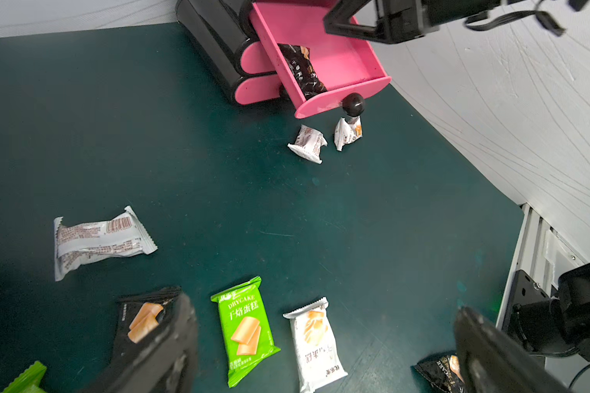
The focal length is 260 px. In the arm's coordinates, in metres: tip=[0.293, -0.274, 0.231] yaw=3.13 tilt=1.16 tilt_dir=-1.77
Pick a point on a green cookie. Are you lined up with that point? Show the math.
Green cookie: pixel (245, 331)
Where the gripper would land if lowered vertically: (243, 362)
Offset right in the picture ≈ -0.003 m
Offset up in the picture ≈ 0.023 m
Picture right, in the arm's axes = (cos(yaw), sin(yaw)) = (cos(3.13), sin(3.13)) = (-1.000, 0.012)
Picture up, in the arm's axes = (-sin(yaw), cos(yaw)) = (-0.012, -1.000)
Move = offset right · picture right + offset up · picture up = -0.003 · (-1.000, 0.012) + 0.023 · (-0.012, -1.000) = (0.003, -0.023) m
Goal = tip + move = (0.293, -0.274) + (0.003, -0.023) = (0.296, -0.297) m
Length of the move = √(0.003² + (-0.023)²) = 0.023 m
Lined up (within 0.02 m)? 0.023 ≥ 0.02, so no
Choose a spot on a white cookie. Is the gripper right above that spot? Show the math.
White cookie: pixel (315, 347)
Where the gripper would land if lowered vertically: (243, 362)
Offset right in the picture ≈ 0.071 m
Offset up in the picture ≈ 0.013 m
Picture right, in the arm's axes = (cos(yaw), sin(yaw)) = (cos(3.13), sin(3.13)) = (-1.000, 0.012)
Picture up, in the arm's axes = (-sin(yaw), cos(yaw)) = (-0.012, -1.000)
Move = offset right · picture right + offset up · picture up = 0.071 · (-1.000, 0.012) + 0.013 · (-0.012, -1.000) = (-0.071, -0.012) m
Goal = tip + move = (0.293, -0.274) + (-0.071, -0.012) = (0.222, -0.286) m
Length of the move = √((-0.071)² + (-0.012)²) = 0.072 m
Lined up (within 0.02 m)? 0.072 ≥ 0.02, so no
